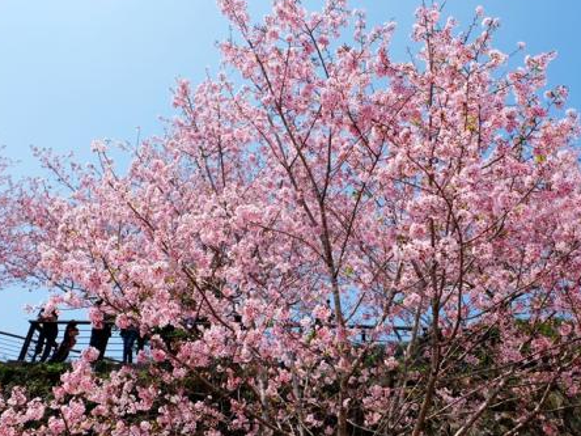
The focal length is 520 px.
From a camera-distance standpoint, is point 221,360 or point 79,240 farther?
point 221,360

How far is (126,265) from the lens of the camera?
5.40 metres

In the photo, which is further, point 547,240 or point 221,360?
point 221,360

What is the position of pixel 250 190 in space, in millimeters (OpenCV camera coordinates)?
(-757, -524, 9922)

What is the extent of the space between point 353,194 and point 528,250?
274 cm

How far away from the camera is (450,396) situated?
9316 mm

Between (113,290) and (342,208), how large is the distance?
422 centimetres

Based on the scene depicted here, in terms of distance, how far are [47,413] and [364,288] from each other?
848 cm

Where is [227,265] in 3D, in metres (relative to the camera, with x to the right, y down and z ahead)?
(-0.87, 0.65, 7.19)

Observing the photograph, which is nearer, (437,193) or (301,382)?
(437,193)

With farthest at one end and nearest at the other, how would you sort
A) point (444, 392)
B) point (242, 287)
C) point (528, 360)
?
point (444, 392) > point (242, 287) > point (528, 360)

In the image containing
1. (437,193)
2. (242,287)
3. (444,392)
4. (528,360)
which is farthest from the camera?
(444,392)

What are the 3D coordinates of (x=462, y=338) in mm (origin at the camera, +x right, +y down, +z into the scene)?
(1828, 1278, 5392)

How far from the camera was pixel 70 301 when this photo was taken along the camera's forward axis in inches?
216

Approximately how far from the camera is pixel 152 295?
5.54 metres

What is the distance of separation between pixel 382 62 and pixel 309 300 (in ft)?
12.8

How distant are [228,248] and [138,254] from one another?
1.74 meters

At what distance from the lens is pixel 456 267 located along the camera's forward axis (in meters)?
5.97

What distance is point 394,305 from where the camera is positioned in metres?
6.74

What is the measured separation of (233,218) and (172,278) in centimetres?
99

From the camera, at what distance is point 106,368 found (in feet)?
43.4

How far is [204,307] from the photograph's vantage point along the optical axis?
20.3ft

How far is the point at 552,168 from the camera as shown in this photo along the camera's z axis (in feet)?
15.9
